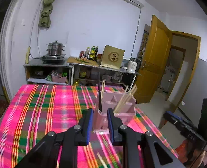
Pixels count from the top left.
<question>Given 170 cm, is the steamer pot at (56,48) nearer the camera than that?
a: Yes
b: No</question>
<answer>a</answer>
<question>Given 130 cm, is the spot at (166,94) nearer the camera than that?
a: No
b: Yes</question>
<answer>a</answer>
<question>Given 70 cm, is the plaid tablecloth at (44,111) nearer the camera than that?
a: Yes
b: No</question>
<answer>a</answer>
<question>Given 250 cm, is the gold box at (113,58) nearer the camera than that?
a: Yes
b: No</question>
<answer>a</answer>
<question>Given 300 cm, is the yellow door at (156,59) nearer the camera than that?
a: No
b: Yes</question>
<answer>b</answer>
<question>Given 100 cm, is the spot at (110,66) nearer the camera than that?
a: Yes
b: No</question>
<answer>b</answer>
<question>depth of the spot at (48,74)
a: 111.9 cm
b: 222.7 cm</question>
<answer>a</answer>
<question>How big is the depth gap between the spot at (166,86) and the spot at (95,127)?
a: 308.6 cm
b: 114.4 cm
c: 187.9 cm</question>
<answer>a</answer>
